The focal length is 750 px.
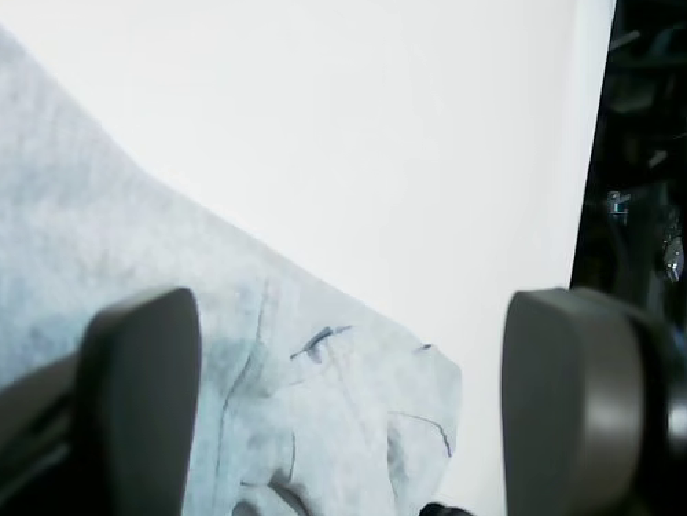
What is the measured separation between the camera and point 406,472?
41.3cm

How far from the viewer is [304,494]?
0.32 meters

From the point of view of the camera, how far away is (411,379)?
41.3 centimetres

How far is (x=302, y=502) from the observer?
1.057 ft
